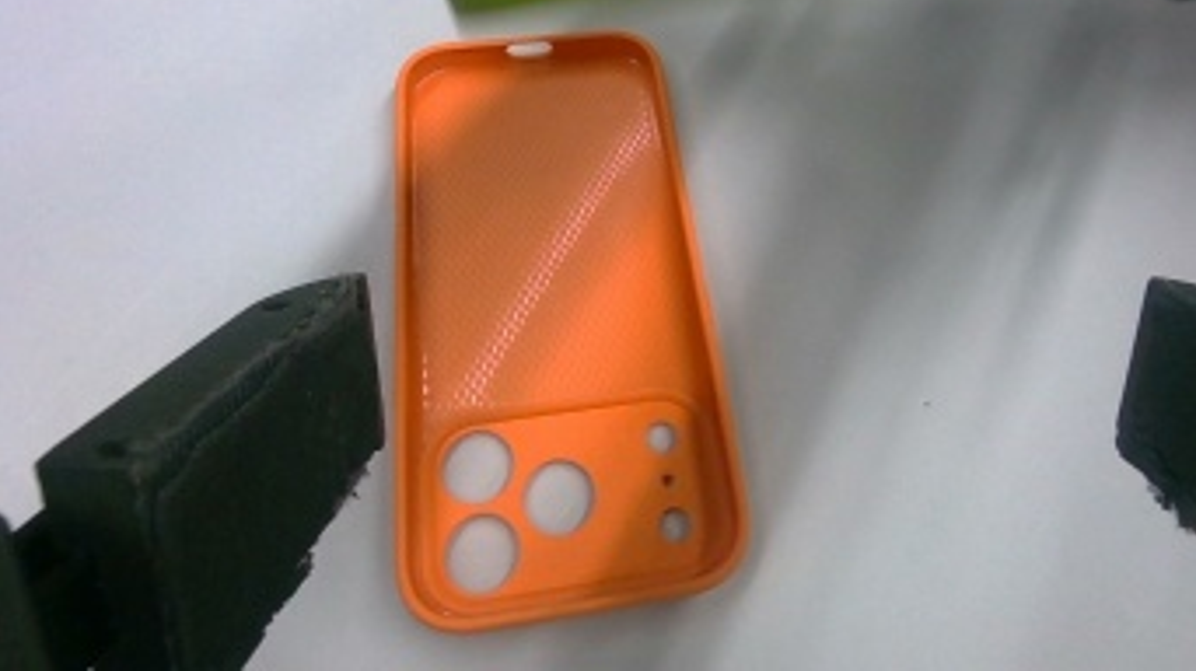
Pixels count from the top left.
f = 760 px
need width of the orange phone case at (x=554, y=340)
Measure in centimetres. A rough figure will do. 8cm.
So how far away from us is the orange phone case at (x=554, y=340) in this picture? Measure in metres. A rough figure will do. 0.19m.
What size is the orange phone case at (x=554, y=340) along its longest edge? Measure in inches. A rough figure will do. 6in.
